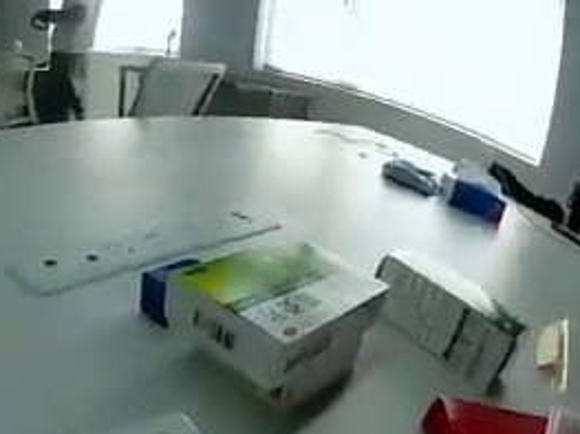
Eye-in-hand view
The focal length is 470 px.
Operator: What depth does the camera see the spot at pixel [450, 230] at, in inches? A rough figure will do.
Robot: 30
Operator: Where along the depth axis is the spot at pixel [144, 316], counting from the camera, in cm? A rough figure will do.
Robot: 29
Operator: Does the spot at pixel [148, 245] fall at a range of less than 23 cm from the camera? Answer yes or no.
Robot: no
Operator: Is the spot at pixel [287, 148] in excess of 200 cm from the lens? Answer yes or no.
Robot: no
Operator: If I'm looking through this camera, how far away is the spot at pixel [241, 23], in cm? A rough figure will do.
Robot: 296
